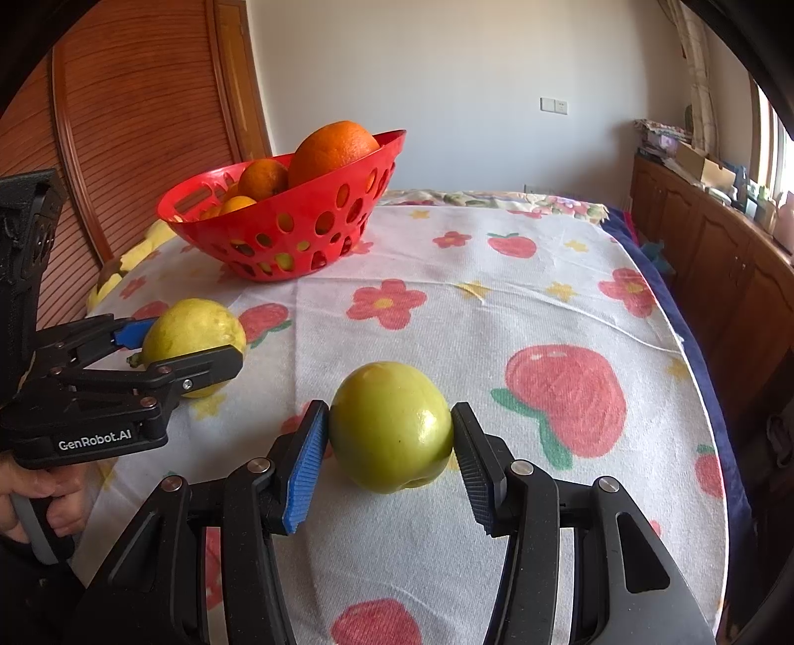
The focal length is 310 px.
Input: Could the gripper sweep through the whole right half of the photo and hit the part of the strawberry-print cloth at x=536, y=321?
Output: yes
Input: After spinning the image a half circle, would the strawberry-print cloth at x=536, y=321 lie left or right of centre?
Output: left
